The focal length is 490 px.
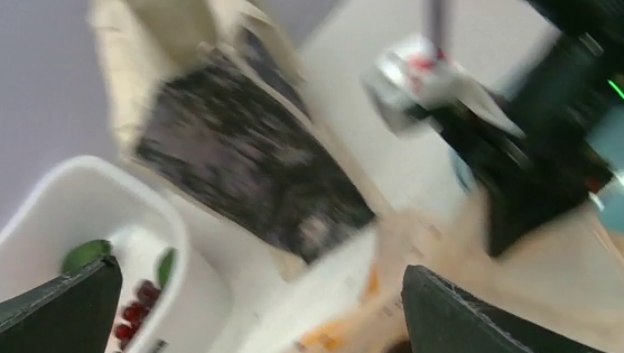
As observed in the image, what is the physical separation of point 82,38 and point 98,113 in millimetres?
108

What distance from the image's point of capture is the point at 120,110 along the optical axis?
45.4cm

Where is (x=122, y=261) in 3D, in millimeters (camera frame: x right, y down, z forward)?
(-290, 130, 714)

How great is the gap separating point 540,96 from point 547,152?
0.105ft

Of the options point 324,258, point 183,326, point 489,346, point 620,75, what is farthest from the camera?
point 324,258

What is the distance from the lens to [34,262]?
2.245 ft

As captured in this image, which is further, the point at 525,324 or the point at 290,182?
the point at 290,182

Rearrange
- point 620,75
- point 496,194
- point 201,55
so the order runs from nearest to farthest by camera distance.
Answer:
point 620,75, point 496,194, point 201,55

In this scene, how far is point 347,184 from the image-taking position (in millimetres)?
563

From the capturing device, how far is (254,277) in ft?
2.033

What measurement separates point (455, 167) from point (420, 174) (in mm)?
48

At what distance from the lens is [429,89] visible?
25.8cm

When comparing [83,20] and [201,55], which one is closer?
[83,20]

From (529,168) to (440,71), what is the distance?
0.084 metres

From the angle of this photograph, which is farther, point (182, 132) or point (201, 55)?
point (201, 55)

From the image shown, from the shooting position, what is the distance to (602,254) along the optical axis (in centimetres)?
32.3

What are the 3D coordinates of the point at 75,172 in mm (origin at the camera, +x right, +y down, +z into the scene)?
(-336, -7, 666)

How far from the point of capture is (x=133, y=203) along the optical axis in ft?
2.229

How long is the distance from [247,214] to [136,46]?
0.221 meters

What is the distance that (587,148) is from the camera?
0.962ft

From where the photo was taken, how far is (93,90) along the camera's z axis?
0.677m

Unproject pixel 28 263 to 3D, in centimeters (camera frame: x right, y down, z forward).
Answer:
(-42.1, 12.9, 67.8)

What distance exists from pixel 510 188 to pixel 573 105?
0.060 metres
